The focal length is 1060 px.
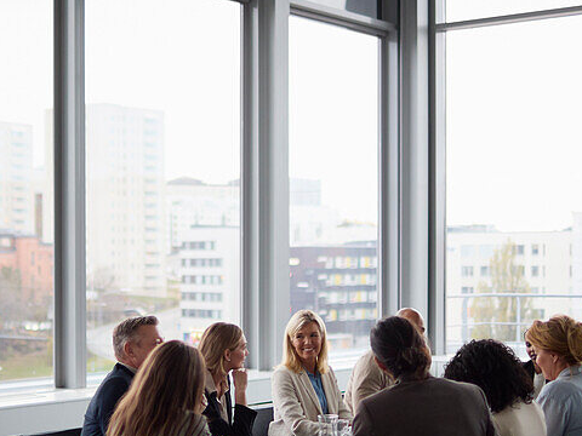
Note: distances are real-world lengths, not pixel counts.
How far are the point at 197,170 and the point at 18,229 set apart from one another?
5.20 ft

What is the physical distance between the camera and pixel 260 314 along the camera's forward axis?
25.1ft

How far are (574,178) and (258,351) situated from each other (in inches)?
118

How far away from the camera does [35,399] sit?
5.91 meters

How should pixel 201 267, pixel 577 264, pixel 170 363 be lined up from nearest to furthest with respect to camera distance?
pixel 170 363
pixel 201 267
pixel 577 264

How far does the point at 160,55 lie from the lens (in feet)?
23.1

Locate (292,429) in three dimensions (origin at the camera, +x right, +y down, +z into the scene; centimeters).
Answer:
(1, 99, 496)

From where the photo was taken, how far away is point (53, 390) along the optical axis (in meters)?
6.21

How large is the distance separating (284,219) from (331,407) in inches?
99.1

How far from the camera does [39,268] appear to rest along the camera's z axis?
6.16 meters

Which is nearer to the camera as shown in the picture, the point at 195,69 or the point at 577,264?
the point at 195,69

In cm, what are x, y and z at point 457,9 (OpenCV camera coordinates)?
(142, -179, 922)

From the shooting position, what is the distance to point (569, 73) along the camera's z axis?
8.75 meters

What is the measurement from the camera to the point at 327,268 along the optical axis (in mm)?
8462

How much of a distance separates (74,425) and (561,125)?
4.83m

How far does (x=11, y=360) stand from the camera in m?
6.00

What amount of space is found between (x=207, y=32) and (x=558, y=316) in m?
3.65

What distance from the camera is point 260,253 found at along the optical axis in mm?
7642

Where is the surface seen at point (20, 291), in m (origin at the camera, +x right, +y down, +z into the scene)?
(-1.57, 0.42, 6.04)

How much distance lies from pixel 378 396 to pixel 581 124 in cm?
571

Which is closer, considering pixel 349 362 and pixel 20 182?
pixel 20 182

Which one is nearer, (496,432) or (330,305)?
(496,432)

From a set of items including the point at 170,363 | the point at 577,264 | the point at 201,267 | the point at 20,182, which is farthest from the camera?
the point at 577,264
